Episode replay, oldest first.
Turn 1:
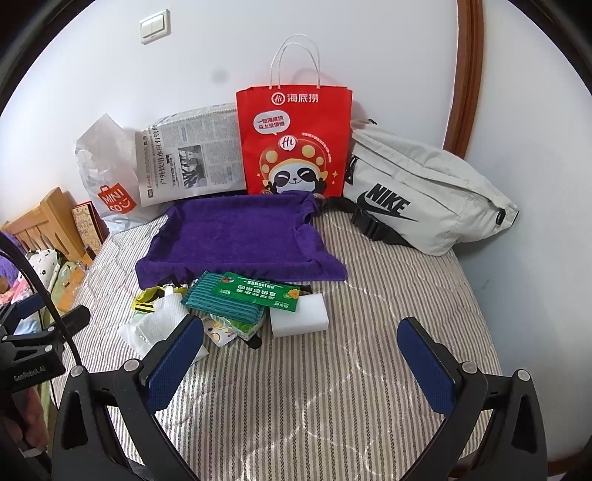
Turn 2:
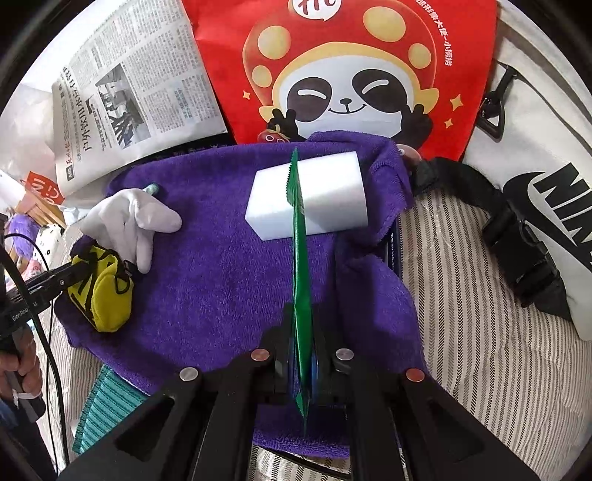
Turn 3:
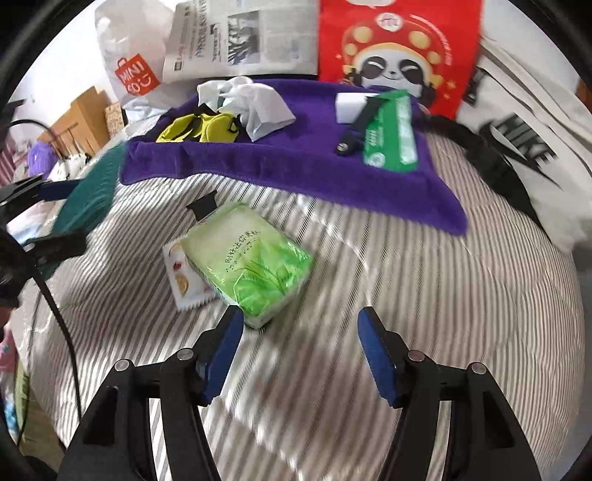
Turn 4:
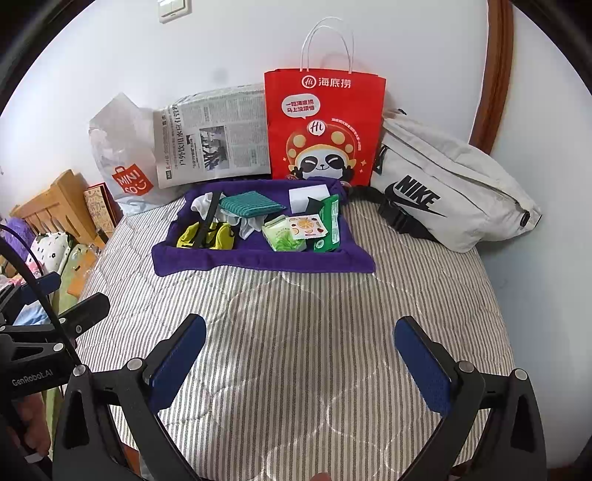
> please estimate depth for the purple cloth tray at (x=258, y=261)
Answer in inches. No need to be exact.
14
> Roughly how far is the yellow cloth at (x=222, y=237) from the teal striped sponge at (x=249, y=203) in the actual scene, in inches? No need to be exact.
3
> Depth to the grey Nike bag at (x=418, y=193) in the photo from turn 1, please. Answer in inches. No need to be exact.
15
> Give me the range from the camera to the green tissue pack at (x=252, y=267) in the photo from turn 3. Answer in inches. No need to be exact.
5
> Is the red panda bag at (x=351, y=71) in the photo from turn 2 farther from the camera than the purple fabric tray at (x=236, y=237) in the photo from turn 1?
No.
